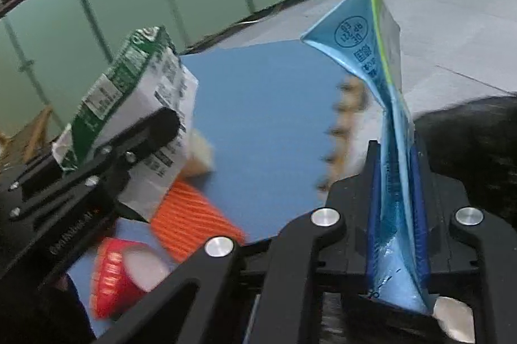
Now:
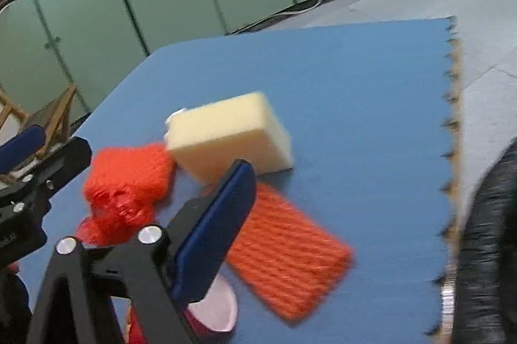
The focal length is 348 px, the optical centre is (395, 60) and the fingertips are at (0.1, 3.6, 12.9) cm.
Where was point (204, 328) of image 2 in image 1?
[137, 287]
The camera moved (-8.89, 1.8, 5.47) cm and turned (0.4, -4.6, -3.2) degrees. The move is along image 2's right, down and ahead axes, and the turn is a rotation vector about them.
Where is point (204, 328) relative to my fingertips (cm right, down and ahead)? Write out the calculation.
Same point in image 1: (137, 287)
Lens distortion: too large to triangulate
Depth ≈ 14.0 cm
Right of the camera ≈ -11.7 cm
Down from the camera ≈ 16.5 cm
From the fingertips = (right, down, depth) − fingertips = (-11.7, 16.5, 14.0) − (0.1, 3.6, 12.9) = (-11.8, 12.9, 1.1) cm
Would closing now pinch that exact spot? no
